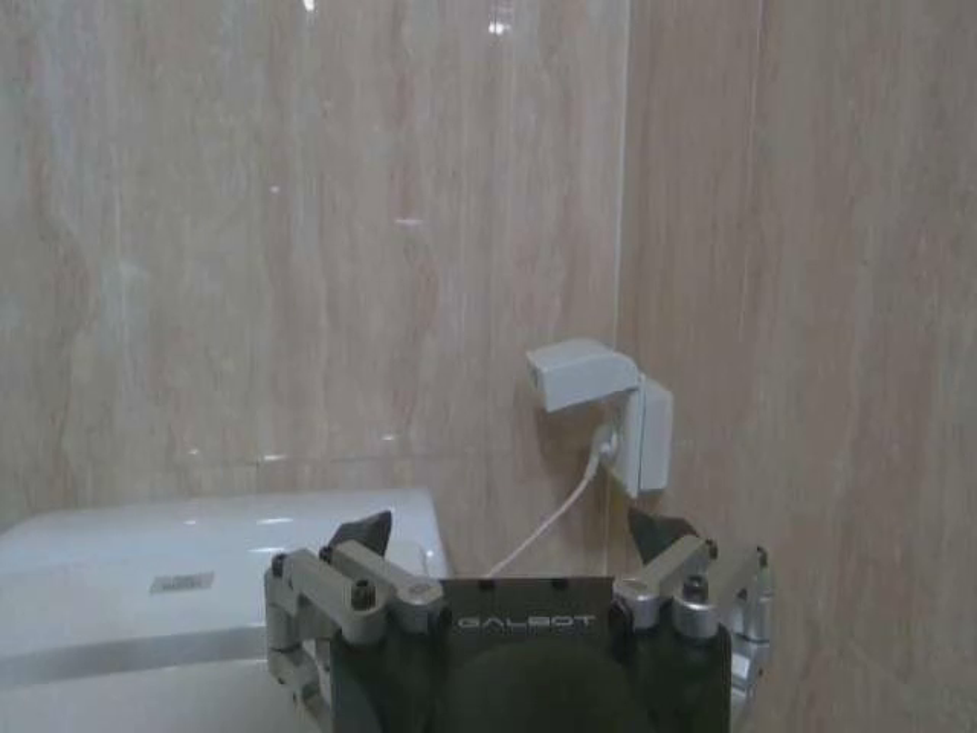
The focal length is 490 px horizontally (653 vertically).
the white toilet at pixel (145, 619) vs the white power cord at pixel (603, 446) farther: the white power cord
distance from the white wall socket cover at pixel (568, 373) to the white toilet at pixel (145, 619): 408 millimetres
